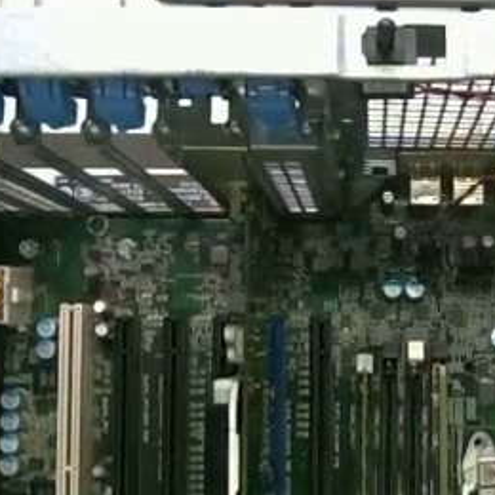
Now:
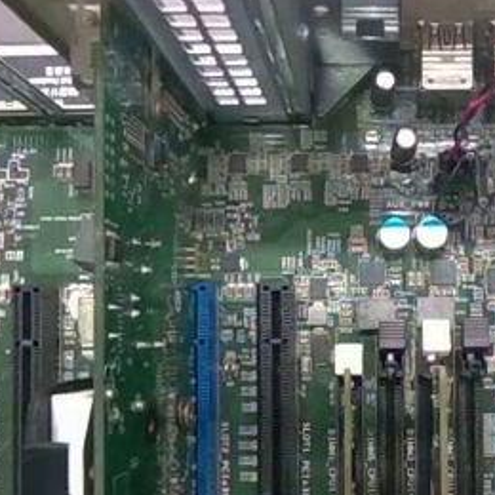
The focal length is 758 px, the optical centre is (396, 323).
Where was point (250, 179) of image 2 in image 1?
[305, 253]
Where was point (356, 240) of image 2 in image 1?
[369, 291]
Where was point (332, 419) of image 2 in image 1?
[353, 400]
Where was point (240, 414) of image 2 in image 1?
[298, 396]
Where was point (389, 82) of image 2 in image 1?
[390, 198]
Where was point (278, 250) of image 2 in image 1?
[322, 296]
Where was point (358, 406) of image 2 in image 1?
[370, 392]
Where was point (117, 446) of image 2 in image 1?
[249, 406]
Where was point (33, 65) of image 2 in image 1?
[172, 180]
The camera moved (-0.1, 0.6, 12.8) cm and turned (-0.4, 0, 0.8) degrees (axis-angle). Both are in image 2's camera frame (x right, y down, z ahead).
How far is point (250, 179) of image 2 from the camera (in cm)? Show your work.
Same point in image 1: (305, 253)
Lens distortion: small
With the camera's turn undone = (305, 253) rotated by (0.4, 0, -0.8) degrees = (304, 249)
Shift in y = 249 - 179 = 70 px
Pixels from centre = 249 - 323 = -74 px
Depth = (focal length * move down - pixels from centre * move ahead) / shift = (758 * 0.6 - (-74) * 12.8) / 70 = (454.8 - (-947.2)) / 70 = 1402 / 70 = 20.0 cm
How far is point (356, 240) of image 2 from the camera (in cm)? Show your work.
Same point in image 1: (369, 291)
Lens distortion: small
With the camera's turn undone = (369, 291) rotated by (0.4, 0, -0.8) degrees = (369, 286)
Shift in y = 286 - 240 = 46 px
Pixels from centre = 286 - 323 = -37 px
Depth = (focal length * move down - pixels from centre * move ahead) / shift = (758 * 0.6 - (-37) * 12.8) / 46 = (454.8 - (-473.6)) / 46 = 928.4 / 46 = 20.2 cm
